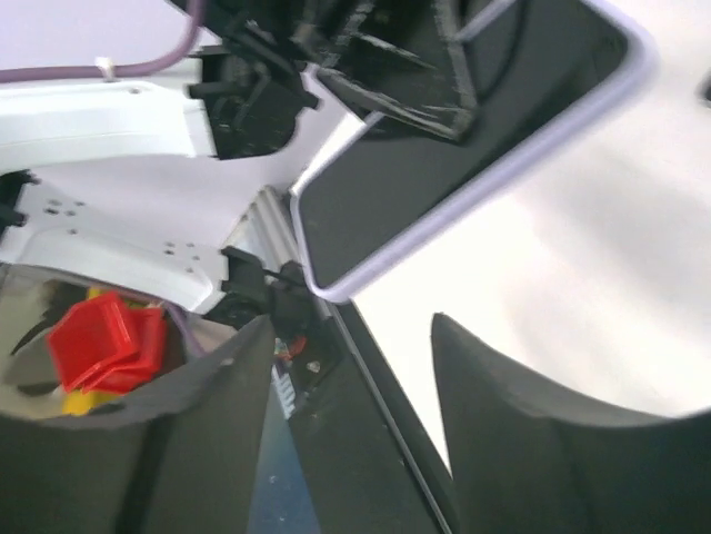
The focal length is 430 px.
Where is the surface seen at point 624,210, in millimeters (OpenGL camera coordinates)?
(219, 50, -351)

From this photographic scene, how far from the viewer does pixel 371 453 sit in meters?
0.44

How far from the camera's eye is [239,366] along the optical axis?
103mm

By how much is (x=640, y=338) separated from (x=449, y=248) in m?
0.20

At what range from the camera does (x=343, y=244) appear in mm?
185

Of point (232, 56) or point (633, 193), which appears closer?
point (232, 56)

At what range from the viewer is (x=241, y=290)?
475 mm

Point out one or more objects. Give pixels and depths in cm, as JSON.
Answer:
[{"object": "lavender phone case", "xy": [467, 194], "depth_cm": 15.3}]

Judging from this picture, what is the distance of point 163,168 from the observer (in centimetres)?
70.7

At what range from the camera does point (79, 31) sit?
21.70 inches

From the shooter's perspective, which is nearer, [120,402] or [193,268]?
[120,402]

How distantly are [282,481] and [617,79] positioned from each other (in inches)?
20.62

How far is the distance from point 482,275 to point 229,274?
0.27 metres

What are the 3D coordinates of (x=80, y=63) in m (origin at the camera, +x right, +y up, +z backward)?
(-0.369, 0.278, -0.572)

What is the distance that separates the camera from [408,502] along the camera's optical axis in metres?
0.40

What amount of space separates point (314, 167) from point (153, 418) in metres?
0.67

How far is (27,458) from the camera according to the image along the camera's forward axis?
4.2cm

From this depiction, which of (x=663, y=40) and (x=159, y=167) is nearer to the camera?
(x=663, y=40)
